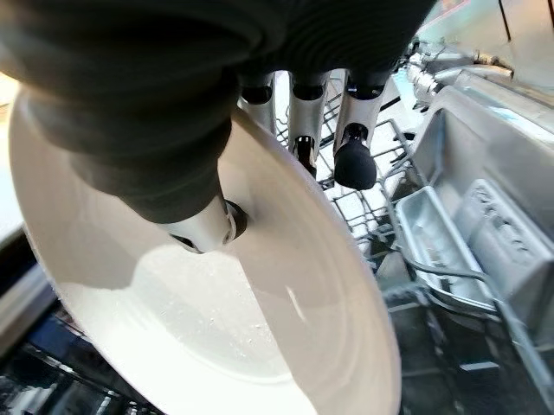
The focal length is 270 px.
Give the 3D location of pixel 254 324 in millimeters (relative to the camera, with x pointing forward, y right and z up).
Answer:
(155, -6, -59)

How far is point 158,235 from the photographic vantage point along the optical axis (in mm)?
163

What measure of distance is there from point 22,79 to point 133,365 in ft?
0.634

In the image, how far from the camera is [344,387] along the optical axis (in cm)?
11.7

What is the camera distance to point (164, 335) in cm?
19.2

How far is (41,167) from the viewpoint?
142 millimetres

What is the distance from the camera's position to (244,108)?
111mm

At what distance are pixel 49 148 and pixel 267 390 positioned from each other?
0.580ft

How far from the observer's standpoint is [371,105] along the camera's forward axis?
0.369ft

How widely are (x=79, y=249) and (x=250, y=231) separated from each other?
0.119 meters

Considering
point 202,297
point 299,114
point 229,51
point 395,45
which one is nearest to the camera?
point 229,51

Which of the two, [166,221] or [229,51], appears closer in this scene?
[229,51]

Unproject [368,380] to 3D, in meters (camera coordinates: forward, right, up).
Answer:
(0.100, 0.038, -0.058)

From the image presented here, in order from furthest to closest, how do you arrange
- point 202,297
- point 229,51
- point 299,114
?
1. point 202,297
2. point 299,114
3. point 229,51

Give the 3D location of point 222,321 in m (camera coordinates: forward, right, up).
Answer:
(0.167, -0.025, -0.061)

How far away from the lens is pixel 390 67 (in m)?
0.079

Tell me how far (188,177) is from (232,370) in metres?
0.158

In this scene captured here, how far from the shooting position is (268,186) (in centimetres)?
9.0

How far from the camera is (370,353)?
3.70 inches

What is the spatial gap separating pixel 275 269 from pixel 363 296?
0.160 ft

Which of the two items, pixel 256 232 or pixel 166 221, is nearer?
pixel 166 221

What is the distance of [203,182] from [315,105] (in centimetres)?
7.5

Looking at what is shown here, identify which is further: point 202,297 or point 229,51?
point 202,297
